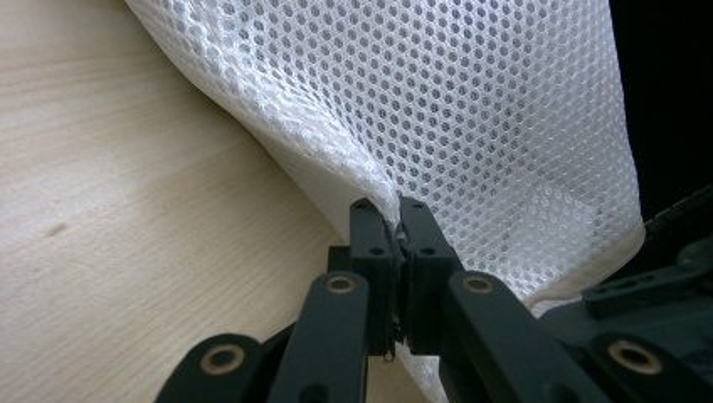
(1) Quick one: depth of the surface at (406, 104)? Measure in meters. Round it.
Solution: 0.14 meters.
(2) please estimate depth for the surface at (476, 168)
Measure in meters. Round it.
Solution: 0.16 meters.
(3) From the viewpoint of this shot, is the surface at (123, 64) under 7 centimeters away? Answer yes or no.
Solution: No.
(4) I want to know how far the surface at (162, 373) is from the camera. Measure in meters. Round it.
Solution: 0.11 meters.
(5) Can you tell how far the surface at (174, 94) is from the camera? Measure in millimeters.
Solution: 141 millimeters.
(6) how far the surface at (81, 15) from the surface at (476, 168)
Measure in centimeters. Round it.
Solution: 16 centimeters.
